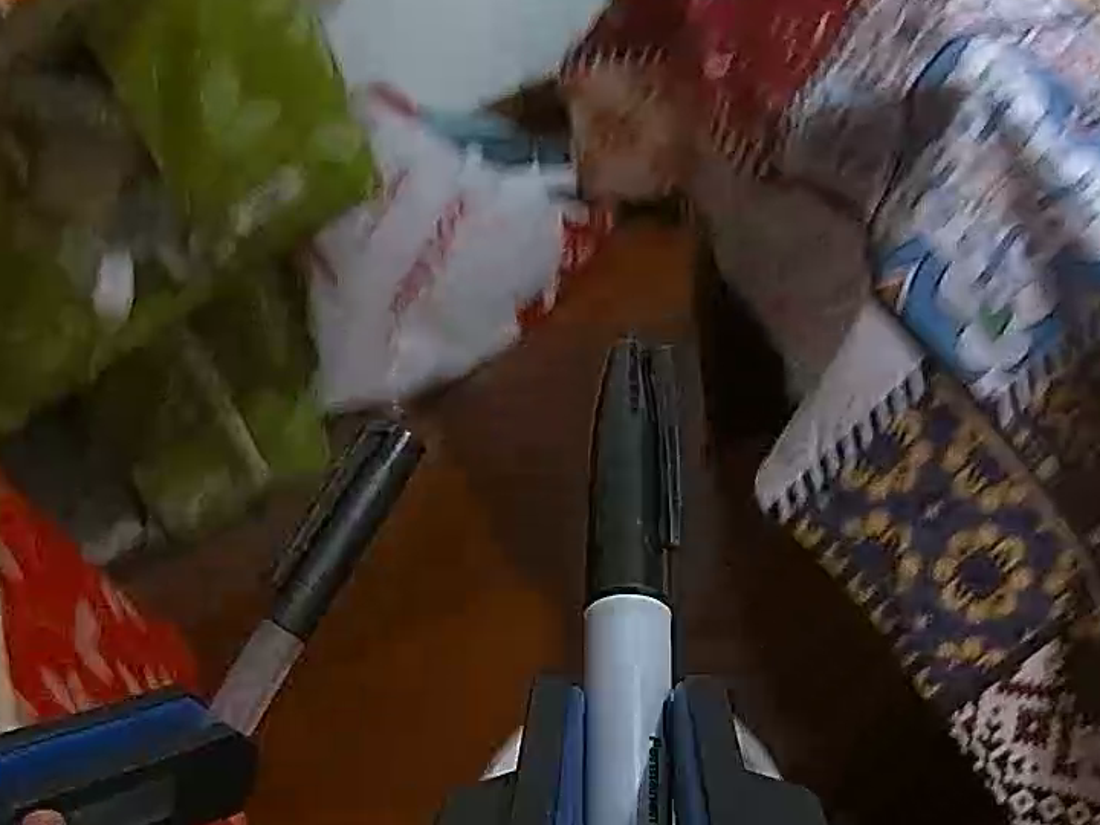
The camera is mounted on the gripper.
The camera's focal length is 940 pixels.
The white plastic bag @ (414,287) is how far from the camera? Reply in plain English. From the lens, the white plastic bag @ (414,287) is about 35.6 inches away.
